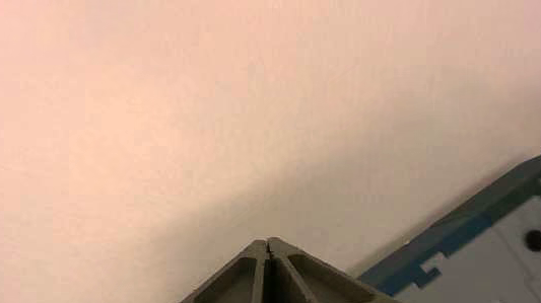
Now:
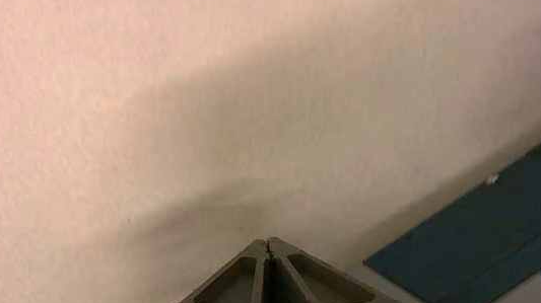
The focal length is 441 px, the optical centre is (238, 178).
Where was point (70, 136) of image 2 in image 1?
[137, 217]
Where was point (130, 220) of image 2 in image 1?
[173, 272]
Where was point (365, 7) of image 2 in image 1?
[320, 138]
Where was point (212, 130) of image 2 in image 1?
[227, 213]
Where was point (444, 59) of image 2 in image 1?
[371, 168]
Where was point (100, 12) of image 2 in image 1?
[160, 142]
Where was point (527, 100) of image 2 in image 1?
[427, 193]
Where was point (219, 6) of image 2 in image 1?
[231, 138]
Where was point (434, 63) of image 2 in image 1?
[366, 170]
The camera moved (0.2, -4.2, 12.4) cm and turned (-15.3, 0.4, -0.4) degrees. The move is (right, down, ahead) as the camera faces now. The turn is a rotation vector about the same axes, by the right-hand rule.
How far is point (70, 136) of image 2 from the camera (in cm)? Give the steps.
In image 1: (137, 217)
Lens distortion: small
Corrected for the turn = (137, 217) rotated by (15.3, -0.4, 0.4) degrees = (133, 98)
Parallax in x = 133 - 70 = 63 px
Pixels from centre = 133 - 238 = -105 px
Depth = (focal length · move right - pixels from centre · move ahead) / parallax = (441 · 0.2 - (-105) · 12.4) / 63 = (88.2 - (-1302)) / 63 = 1390.2 / 63 = 22.1 cm
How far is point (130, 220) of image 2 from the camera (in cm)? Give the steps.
In image 1: (173, 272)
Lens distortion: small
Corrected for the turn = (173, 272) rotated by (15.3, -0.4, 0.4) degrees = (171, 152)
Parallax in y = 152 - 220 = -68 px
Pixels from centre = 152 - 178 = -26 px
Depth = (focal length · move down - pixels from centre · move ahead) / parallax = (441 · (-4.2) - (-26) · 12.4) / (-68) = (-1852.2 - (-322.4)) / (-68) = -1529.8 / (-68) = 22.5 cm
